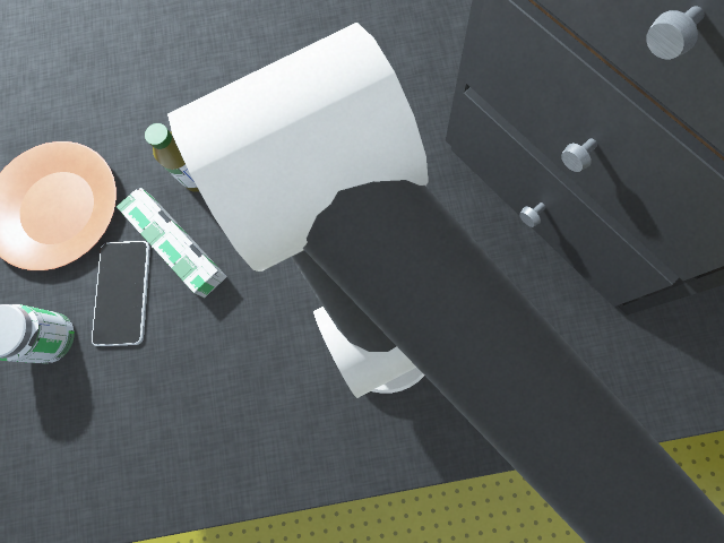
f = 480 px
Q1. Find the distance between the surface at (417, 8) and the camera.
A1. It's 31.1 in away.

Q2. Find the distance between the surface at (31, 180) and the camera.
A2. It's 29.9 in away.

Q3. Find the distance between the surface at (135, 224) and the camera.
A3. It's 27.3 in away.

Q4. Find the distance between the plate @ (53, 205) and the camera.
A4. It's 29.5 in away.

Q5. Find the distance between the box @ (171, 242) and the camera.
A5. It's 26.9 in away.

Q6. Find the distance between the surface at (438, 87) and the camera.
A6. It's 29.7 in away.

